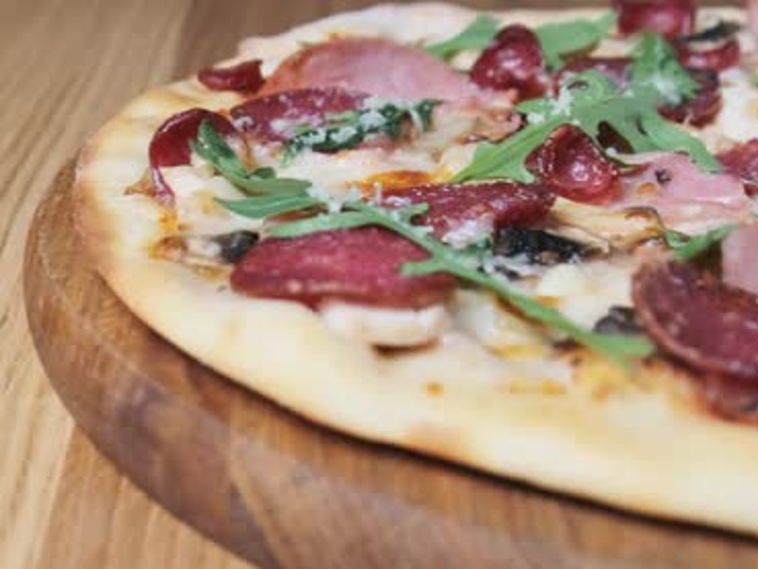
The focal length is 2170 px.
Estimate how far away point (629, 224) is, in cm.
60.1
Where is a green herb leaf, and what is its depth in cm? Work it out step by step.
Position in the image: (504, 290)
Edges: (350, 206), (639, 358)
Size in the image = √((639 − 350)² + (358 − 206)²) = 327 px
True size ≈ 8.0 cm
Distance = focal length × true size ÷ size in the image = 2170 × 8.0 ÷ 327 = 53.1 cm
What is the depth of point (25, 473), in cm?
56.5
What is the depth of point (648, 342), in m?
0.53
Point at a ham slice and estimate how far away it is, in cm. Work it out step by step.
Position in the image: (374, 72)
Edges: (280, 64), (485, 93)
Size in the image = √((485 − 280)² + (93 − 64)²) = 207 px
True size ≈ 6.7 cm
Distance = focal length × true size ÷ size in the image = 2170 × 6.7 ÷ 207 = 70.2 cm
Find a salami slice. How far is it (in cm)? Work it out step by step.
Position in the image: (339, 270)
Edges: (237, 266), (452, 280)
Size in the image = √((452 − 237)² + (280 − 266)²) = 215 px
True size ≈ 5.4 cm
Distance = focal length × true size ÷ size in the image = 2170 × 5.4 ÷ 215 = 54.5 cm
